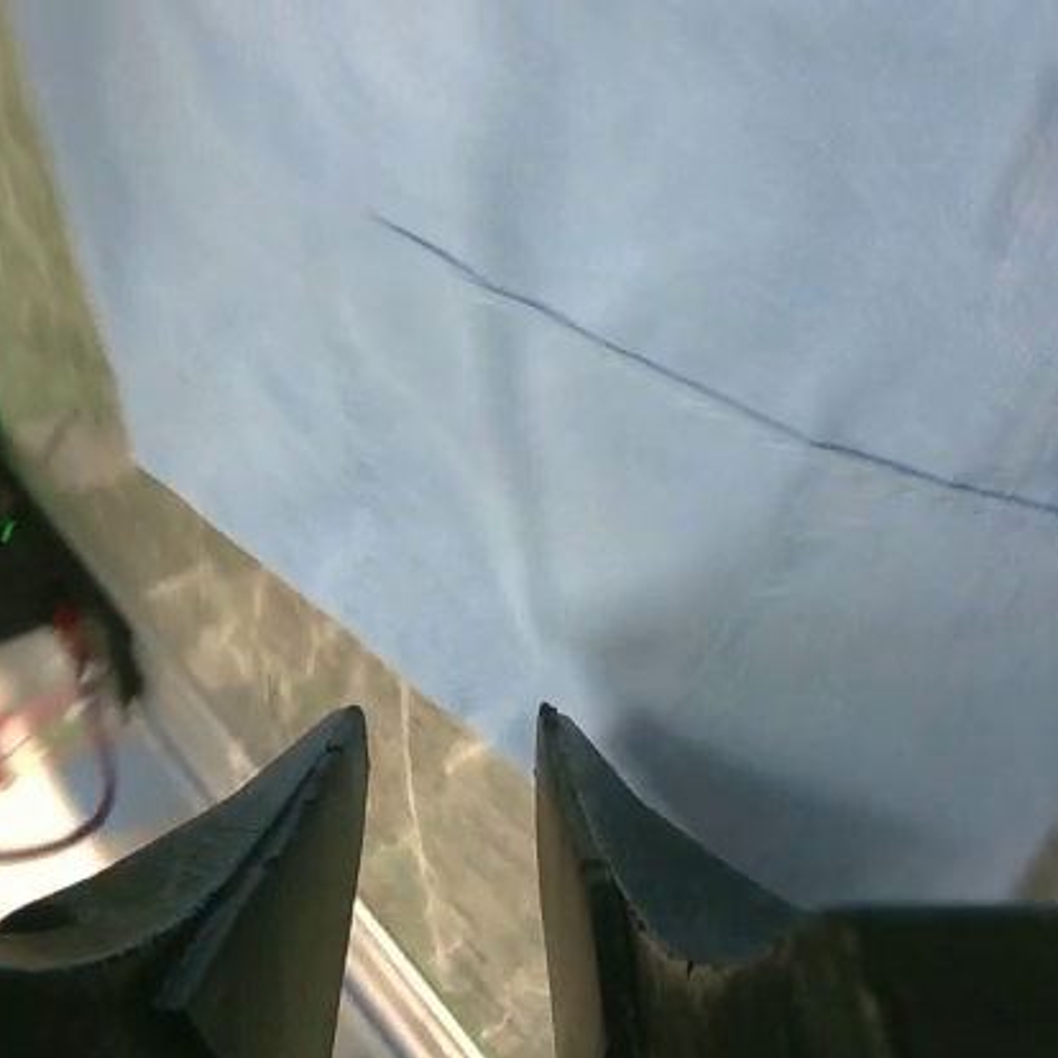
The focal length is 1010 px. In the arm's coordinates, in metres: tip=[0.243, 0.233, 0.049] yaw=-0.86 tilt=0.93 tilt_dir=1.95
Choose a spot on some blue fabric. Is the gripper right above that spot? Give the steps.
Blue fabric: pixel (867, 384)
Where the gripper would land: (589, 659)
Offset right in the image ≈ 0.038 m
Offset up in the image ≈ 0.060 m
Image right, in the arm's axes = (cos(yaw), sin(yaw)) = (cos(-0.86), sin(-0.86)) = (0.652, -0.758)
Image up, in the arm's axes = (-sin(yaw), cos(yaw)) = (0.758, 0.652)
Move = offset right × image right + offset up × image up = 0.038 × (0.652, -0.758) + 0.060 × (0.758, 0.652) = (0.070, 0.010) m
New position = tip + move = (0.243, 0.233) + (0.070, 0.010) = (0.313, 0.243) m
Length of the move = √(0.070² + 0.010²) = 0.071 m
Lined up (within 0.02 m)? 0.071 ≥ 0.02, so no
